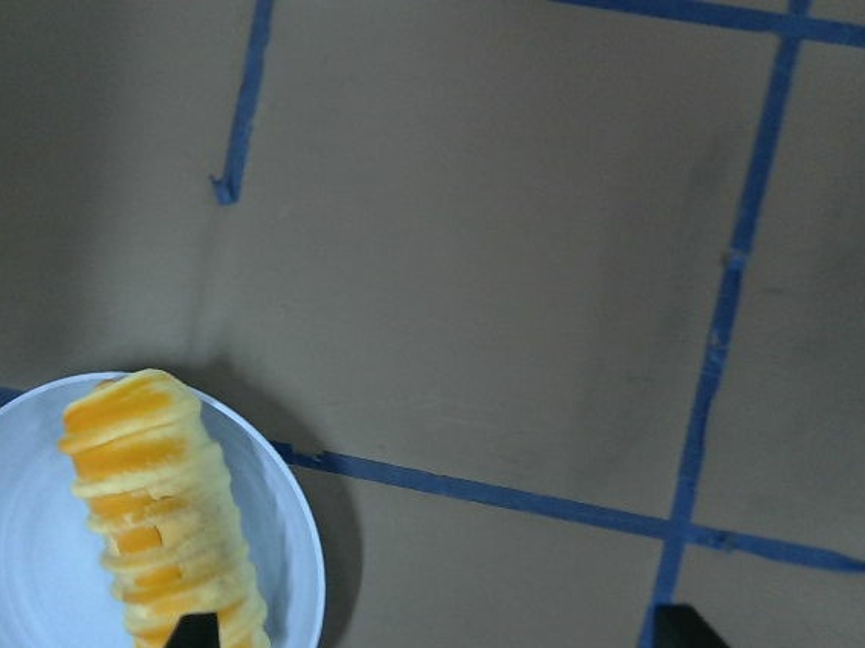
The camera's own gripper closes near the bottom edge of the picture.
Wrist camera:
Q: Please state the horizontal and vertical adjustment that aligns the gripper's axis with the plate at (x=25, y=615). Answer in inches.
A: Move the gripper 7.7 inches to the left and 3.5 inches down.
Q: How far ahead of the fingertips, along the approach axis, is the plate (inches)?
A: 7.8 inches.
